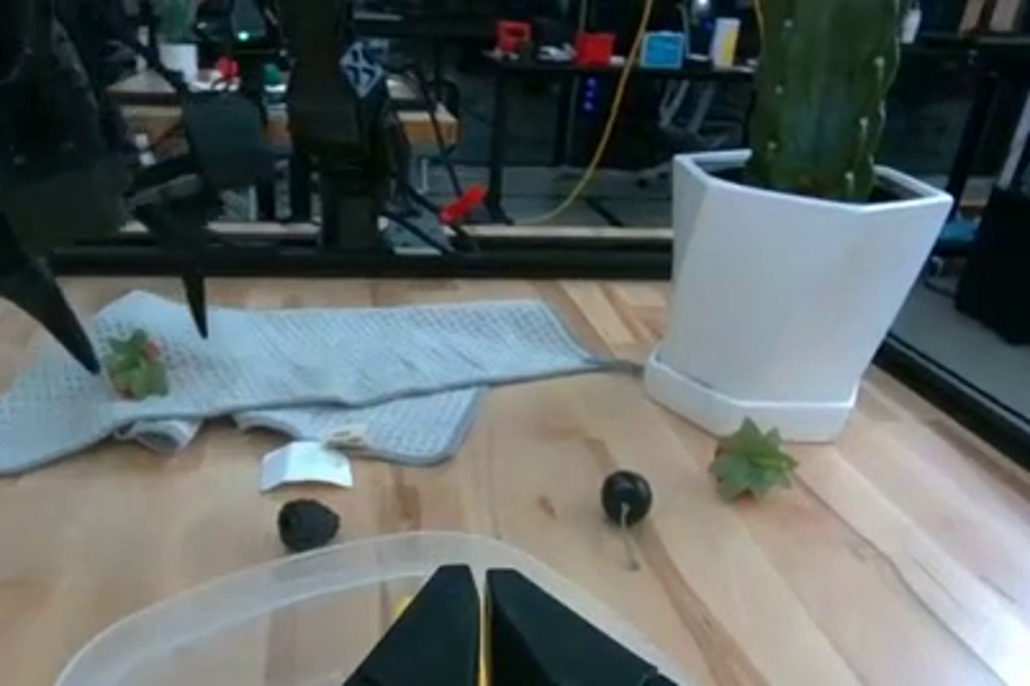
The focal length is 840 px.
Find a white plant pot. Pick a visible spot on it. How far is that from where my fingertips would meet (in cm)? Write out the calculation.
Where the fingertips would meet: pixel (501, 602), depth ≈ 10.9 cm
White plant pot: pixel (797, 268), depth ≈ 42.6 cm
Ahead = object depth − fingertip depth = 42.6 − 10.9 = 31.7 cm
Right of the fingertips ≈ 18.2 cm
Down from the fingertips ≈ -11.6 cm
Total distance = √(ahead² + right² + down²) = √(31.7² + 18.2² + (-11.6)²) = 38.3 cm
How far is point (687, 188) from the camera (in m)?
0.463
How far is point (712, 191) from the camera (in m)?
0.434
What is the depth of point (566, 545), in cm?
38.4
